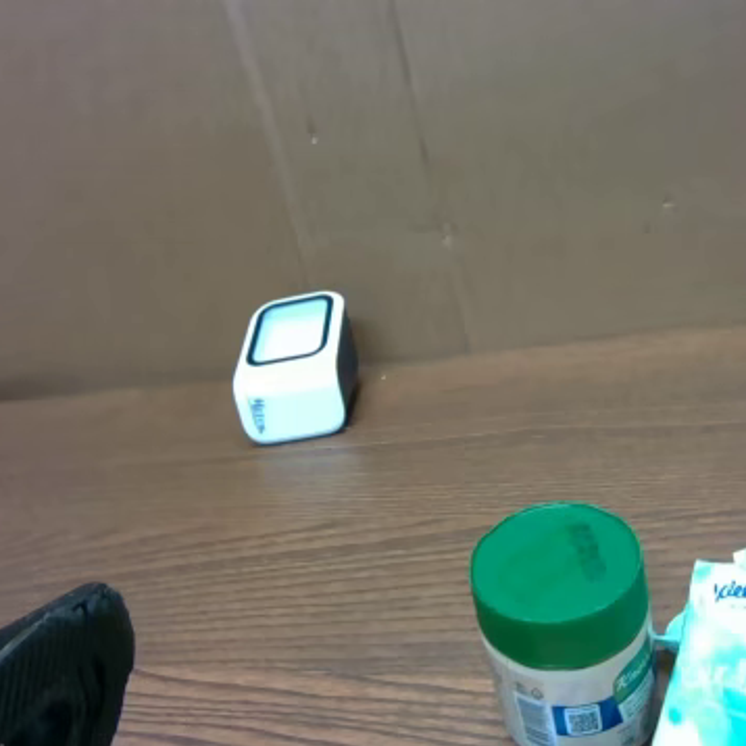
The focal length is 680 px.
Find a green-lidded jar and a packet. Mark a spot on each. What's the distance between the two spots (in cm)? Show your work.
Green-lidded jar: at (559, 586), depth ≈ 23.8 cm
Packet: at (726, 707), depth ≈ 23.3 cm
Offset in the image plane ≈ 7.0 cm
Depth offset = 23.8 - 23.3 = 0.5 cm
Total distance = √(offset in the image plane² + depth offset²) = √(7.0² + 0.5²) = 7.0 cm
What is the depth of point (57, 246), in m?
0.73
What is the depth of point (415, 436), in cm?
52.9
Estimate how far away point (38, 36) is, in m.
0.62
